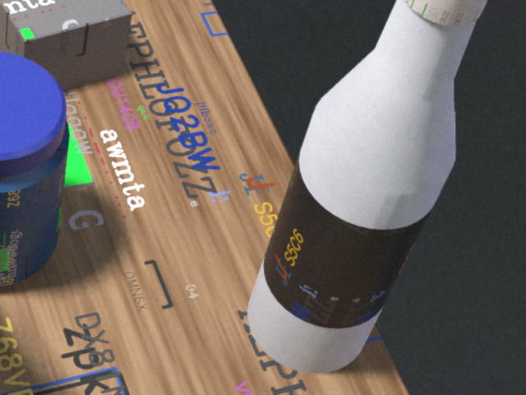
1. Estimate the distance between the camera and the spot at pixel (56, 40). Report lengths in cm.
approx. 62.8cm
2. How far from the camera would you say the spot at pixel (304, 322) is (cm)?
approx. 55.3cm
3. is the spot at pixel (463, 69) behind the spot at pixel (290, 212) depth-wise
yes
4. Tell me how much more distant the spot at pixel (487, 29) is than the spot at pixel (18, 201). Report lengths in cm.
approx. 118.4cm
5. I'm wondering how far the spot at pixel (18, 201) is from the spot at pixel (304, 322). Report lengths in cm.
approx. 13.7cm
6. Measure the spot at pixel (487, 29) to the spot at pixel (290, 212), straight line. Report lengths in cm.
approx. 124.8cm
